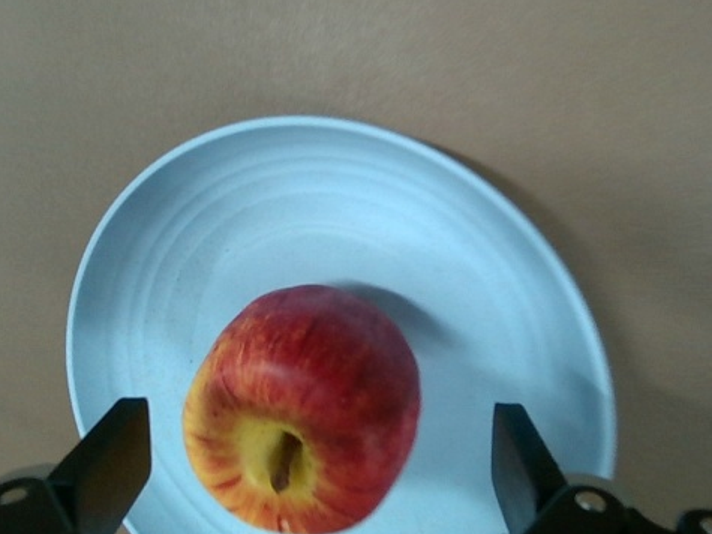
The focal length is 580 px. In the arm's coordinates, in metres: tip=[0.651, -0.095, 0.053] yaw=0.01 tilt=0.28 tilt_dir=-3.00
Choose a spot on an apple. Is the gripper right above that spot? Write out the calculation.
Apple: at (302, 405)
Going straight down, the gripper lands at: (322, 436)
Offset right in the picture ≈ -0.002 m
Offset up in the picture ≈ 0.013 m
Picture right, in the arm's axes = (cos(yaw), sin(yaw)) = (cos(0.01), sin(0.01)) = (1.000, 0.010)
Picture up, in the arm's axes = (-sin(yaw), cos(yaw)) = (-0.010, 1.000)
Move = offset right · picture right + offset up · picture up = -0.002 · (1.000, 0.010) + 0.013 · (-0.010, 1.000) = (-0.002, 0.013) m
Target = tip + move = (0.651, -0.095) + (-0.002, 0.013) = (0.649, -0.082) m
Distance to move = √((-0.002)² + 0.013²) = 0.013 m
Lined up (within 0.02 m)? 0.013 < 0.02, so yes
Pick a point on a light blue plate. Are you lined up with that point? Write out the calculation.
Light blue plate: at (269, 203)
Going straight down, the gripper lands at: (322, 436)
Offset right in the picture ≈ -0.035 m
Offset up in the picture ≈ 0.060 m
Picture right, in the arm's axes = (cos(yaw), sin(yaw)) = (cos(0.01), sin(0.01)) = (1.000, 0.010)
Picture up, in the arm's axes = (-sin(yaw), cos(yaw)) = (-0.010, 1.000)
Move = offset right · picture right + offset up · picture up = -0.035 · (1.000, 0.010) + 0.060 · (-0.010, 1.000) = (-0.036, 0.060) m
Target = tip + move = (0.651, -0.095) + (-0.036, 0.060) = (0.615, -0.035) m
Distance to move = √((-0.036)² + 0.060²) = 0.070 m
Lined up (within 0.02 m)? 0.070 ≥ 0.02, so no
